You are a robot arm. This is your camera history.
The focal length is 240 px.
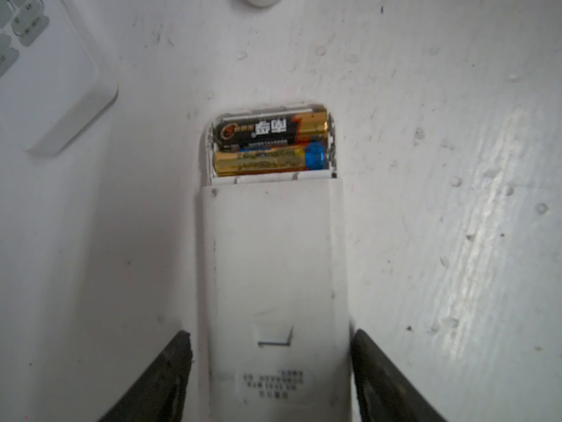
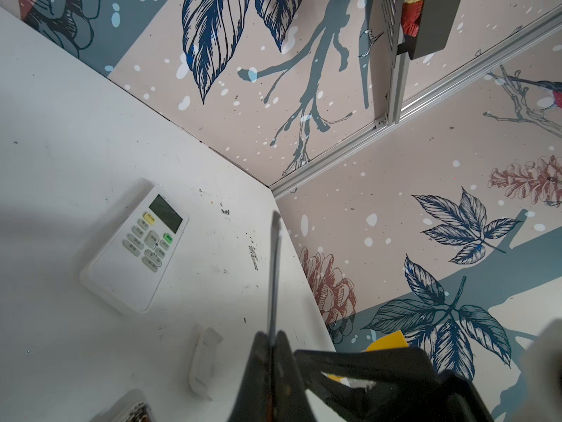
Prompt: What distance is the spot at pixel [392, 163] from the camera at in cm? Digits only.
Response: 71.3

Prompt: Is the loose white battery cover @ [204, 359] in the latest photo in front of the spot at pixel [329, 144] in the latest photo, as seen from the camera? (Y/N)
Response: Y

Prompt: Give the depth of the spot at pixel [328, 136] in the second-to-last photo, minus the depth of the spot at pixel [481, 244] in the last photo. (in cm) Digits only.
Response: -51.7

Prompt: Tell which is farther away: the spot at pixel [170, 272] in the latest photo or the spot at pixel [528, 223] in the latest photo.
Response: spot at pixel [528, 223] in the latest photo

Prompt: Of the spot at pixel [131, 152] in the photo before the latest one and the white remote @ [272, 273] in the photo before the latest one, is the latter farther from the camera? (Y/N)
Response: N

